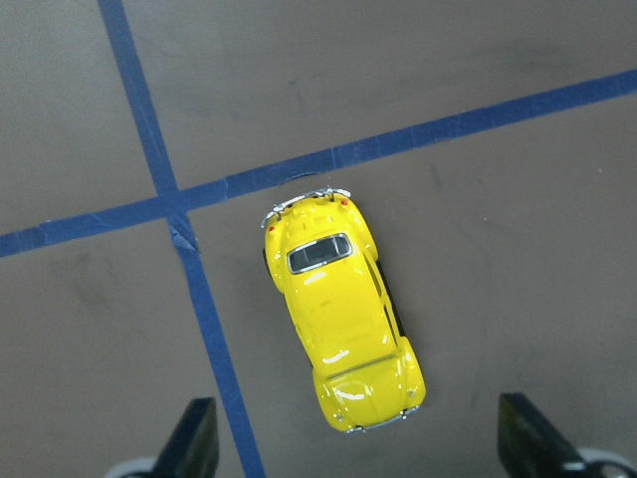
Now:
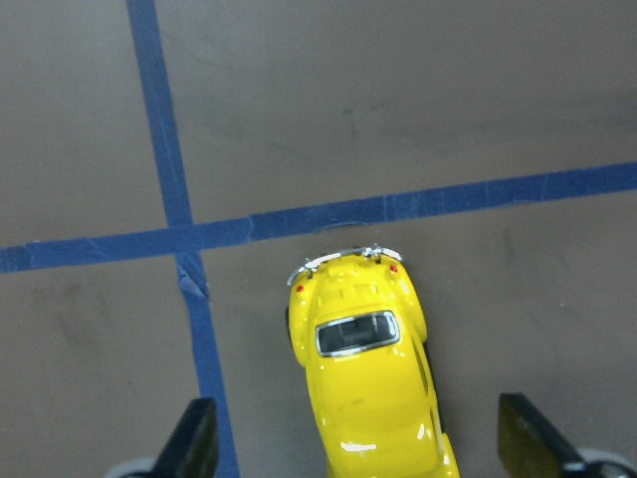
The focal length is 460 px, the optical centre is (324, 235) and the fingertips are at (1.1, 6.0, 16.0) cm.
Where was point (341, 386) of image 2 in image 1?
[310, 293]
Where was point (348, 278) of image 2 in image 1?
[309, 214]
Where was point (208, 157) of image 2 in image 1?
[184, 133]
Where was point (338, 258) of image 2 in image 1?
[300, 201]
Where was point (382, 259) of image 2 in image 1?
[335, 197]
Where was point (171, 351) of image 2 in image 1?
[172, 299]
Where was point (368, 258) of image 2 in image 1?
[323, 197]
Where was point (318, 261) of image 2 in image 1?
[283, 205]
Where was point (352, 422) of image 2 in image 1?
[323, 320]
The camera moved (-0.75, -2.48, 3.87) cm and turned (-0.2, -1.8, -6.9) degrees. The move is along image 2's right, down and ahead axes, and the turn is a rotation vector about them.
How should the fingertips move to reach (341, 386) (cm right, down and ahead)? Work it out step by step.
Same point in image 1: (310, 293)
Lens distortion: small
Corrected for the turn = (310, 293) rotated by (0.2, 1.8, 6.9) degrees = (318, 290)
Disparity in y = 290 - 386 = -96 px
Pixels from centre = 290 - 235 = 55 px
Depth = (focal length × move down - pixels from centre × move ahead) / disparity = (460 × (-2.48) - 55 × 3.87) / (-96) = (-1140.8 - 212.85) / (-96) = -1353.65 / (-96) = 14.1 cm
Right of the camera = (x - centre x) × depth / focal length = (341 - 324) × 14.1 / 460 = 0.5 cm
Down from the camera = (y - centre y) × depth / focal length = (386 - 235) × 14.1 / 460 = 4.6 cm
From the fingertips = (right, down, depth) - fingertips = (0.5, 4.6, 14.1) - (1.1, 6.0, 16.0) = (-0.6, -1.4, -1.9) cm
Is that point where the fingertips would close? maybe
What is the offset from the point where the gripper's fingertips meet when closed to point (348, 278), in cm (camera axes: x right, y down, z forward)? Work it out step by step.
Same point in image 1: (309, 214)
Lens distortion: small
Corrected for the turn = (309, 214) rotated by (0.2, 1.8, 6.9) degrees = (326, 212)
Disparity in y = 212 - 278 = -66 px
Pixels from centre = 212 - 235 = -23 px
Depth = (focal length × move down - pixels from centre × move ahead) / disparity = (460 × (-2.48) - (-23) × 3.87) / (-66) = (-1140.8 - (-89.01)) / (-66) = -1051.79 / (-66) = 15.9 cm
Right of the camera = (x - centre x) × depth / focal length = (348 - 324) × 15.9 / 460 = 0.8 cm
Down from the camera = (y - centre y) × depth / focal length = (278 - 235) × 15.9 / 460 = 1.5 cm
From the fingertips = (right, down, depth) - fingertips = (0.8, 1.5, 15.9) - (1.1, 6.0, 16.0) = (-0.3, -4.5, -0.1) cm
Is that point where the fingertips would close? no
